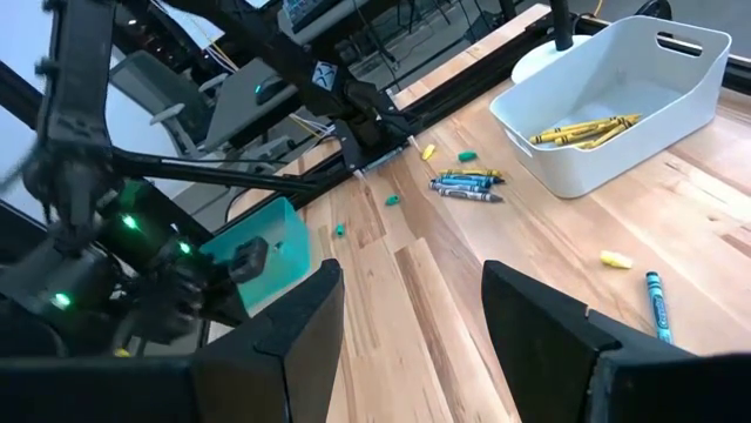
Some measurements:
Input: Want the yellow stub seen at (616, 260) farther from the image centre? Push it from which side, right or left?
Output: left
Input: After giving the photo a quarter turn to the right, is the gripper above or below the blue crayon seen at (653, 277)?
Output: above
